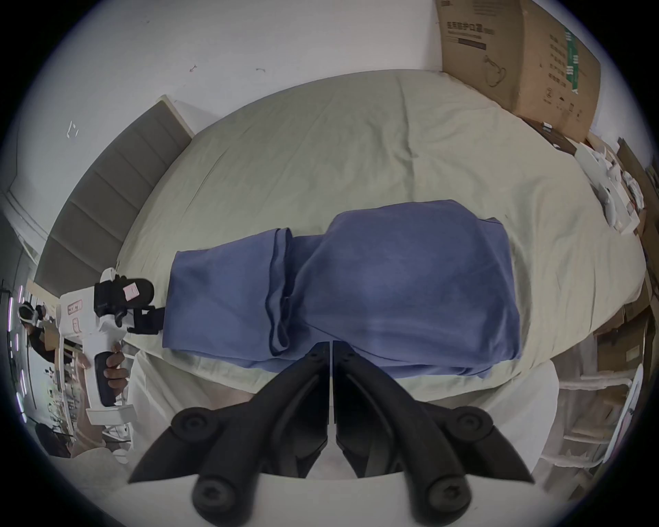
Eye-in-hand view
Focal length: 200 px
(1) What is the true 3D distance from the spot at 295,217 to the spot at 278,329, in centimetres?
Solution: Estimated: 15.7 centimetres.
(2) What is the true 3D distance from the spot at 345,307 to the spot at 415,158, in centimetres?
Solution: Estimated: 25.2 centimetres.
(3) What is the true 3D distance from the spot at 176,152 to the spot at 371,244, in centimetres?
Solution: Estimated: 121.9 centimetres.
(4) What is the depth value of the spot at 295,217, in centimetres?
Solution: I'd say 26.0 centimetres.
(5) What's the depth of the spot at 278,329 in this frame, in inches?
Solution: Approximately 6.4 inches.
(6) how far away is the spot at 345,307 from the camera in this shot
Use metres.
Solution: Close to 0.162 metres.
